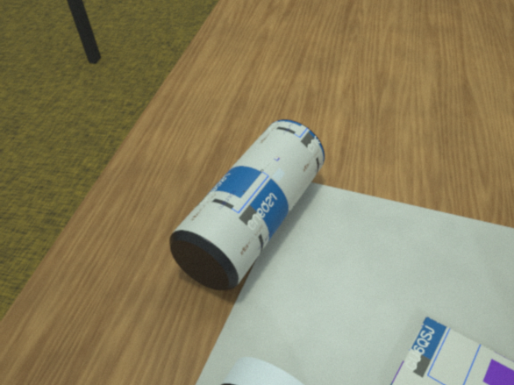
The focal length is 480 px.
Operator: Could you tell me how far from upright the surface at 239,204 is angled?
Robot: approximately 70 deg
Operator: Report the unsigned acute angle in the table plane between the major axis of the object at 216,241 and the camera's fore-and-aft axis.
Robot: approximately 35 deg
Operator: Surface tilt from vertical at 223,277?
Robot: approximately 0 deg
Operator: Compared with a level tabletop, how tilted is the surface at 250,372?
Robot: approximately 27 deg
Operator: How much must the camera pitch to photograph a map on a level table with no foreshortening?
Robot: approximately 45 deg
